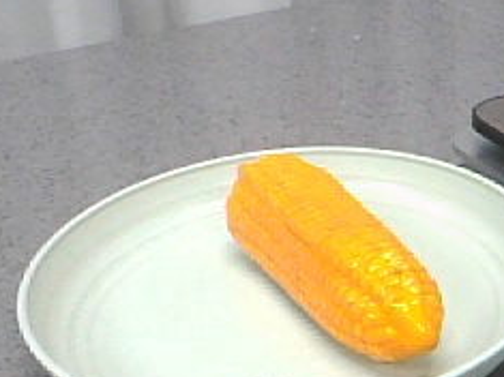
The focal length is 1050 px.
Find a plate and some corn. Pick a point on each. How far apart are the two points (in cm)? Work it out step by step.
Plate: pixel (146, 311), depth ≈ 40.9 cm
Corn: pixel (294, 217), depth ≈ 39.2 cm
Gap across the image ≈ 7.0 cm
Depth gap = 40.9 - 39.2 = 1.7 cm
Total distance = sqrt(gap across the image^2 + depth gap^2) = sqrt(7.0^2 + 1.7^2) = 7.2 cm
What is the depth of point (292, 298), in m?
0.414
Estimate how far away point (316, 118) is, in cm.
59.3
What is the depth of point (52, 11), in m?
0.714
